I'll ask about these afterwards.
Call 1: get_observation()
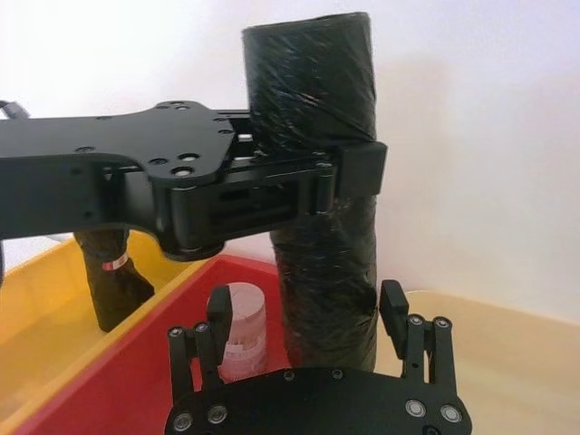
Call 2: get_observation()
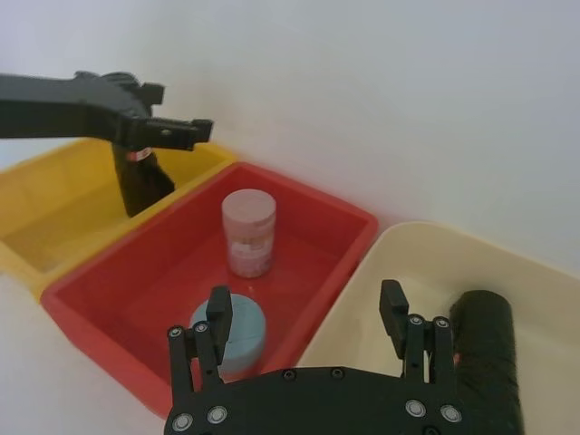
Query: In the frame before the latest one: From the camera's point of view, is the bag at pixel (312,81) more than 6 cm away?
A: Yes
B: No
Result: A
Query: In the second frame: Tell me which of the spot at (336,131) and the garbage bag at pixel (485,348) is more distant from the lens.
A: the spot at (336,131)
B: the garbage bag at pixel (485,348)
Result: A
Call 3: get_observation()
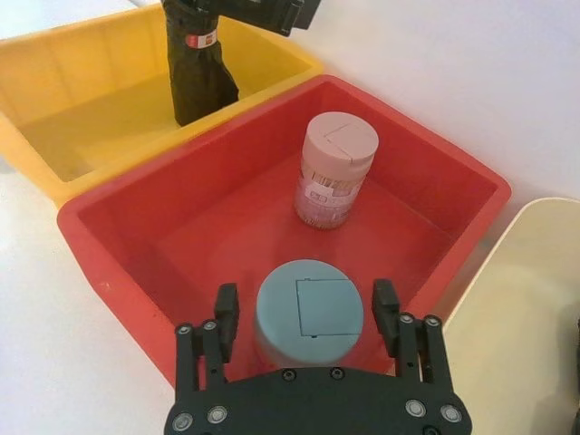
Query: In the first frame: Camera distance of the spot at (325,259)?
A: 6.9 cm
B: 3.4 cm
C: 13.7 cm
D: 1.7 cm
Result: C
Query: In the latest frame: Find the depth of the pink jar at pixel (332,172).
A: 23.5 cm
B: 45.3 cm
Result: A
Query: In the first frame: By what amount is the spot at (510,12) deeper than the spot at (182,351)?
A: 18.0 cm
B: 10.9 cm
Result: B
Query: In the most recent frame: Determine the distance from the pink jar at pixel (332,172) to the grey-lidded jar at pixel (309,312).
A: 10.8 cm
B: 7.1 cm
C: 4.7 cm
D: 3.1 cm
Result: A
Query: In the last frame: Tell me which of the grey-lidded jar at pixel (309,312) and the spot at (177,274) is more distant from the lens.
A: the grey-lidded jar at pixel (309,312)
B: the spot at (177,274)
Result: B
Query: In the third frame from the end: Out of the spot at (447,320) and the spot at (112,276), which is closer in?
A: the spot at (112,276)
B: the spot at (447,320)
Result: B
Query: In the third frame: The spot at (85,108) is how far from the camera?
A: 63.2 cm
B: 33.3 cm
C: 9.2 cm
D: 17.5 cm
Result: B
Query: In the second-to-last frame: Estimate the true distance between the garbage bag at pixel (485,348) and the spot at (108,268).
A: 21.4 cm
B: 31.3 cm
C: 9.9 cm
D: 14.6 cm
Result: B
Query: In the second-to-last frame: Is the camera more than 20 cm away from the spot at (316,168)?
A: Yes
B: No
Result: A
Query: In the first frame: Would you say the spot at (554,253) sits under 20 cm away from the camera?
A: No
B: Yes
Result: A
